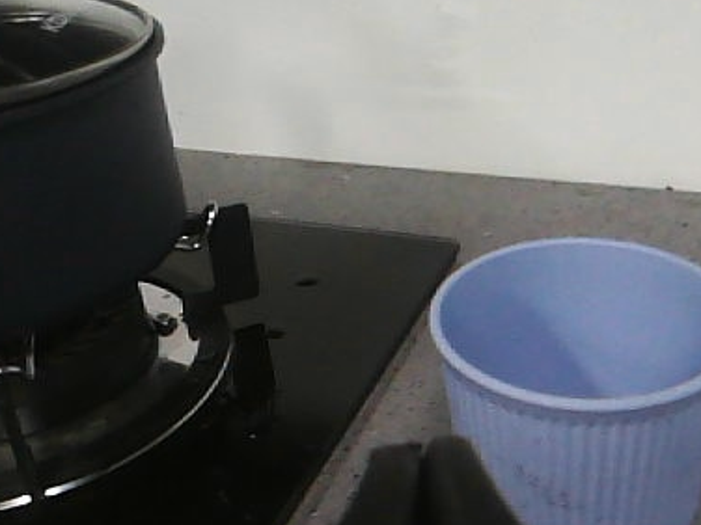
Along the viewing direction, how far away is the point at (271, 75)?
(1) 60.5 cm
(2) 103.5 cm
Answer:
(1)
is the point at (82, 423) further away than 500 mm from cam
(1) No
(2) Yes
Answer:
(1)
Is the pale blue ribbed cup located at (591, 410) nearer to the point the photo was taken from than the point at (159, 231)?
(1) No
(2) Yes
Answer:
(2)
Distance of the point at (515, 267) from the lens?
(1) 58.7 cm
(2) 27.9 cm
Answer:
(2)
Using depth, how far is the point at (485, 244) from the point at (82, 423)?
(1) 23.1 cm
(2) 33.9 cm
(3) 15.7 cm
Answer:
(1)
